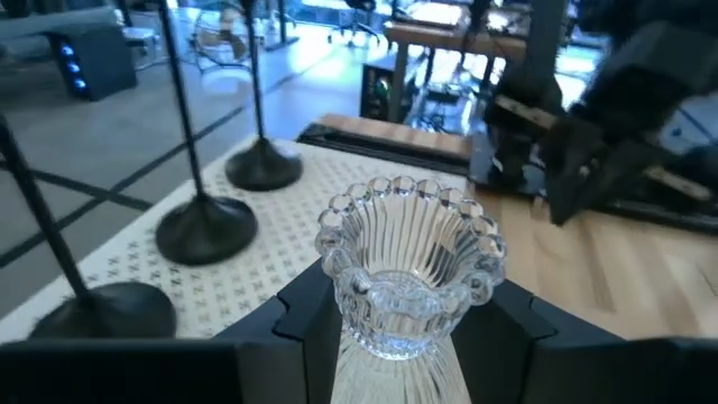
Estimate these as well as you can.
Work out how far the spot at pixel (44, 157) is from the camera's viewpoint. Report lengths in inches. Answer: The camera is 89.6 in from the spot at pixel (44, 157).
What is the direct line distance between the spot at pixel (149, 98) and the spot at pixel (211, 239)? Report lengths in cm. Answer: About 352.1 cm apart.
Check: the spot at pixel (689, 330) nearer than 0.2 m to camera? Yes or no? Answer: No
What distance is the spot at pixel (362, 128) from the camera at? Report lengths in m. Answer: It's about 0.800 m away.
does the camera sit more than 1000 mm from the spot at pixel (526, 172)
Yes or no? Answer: No
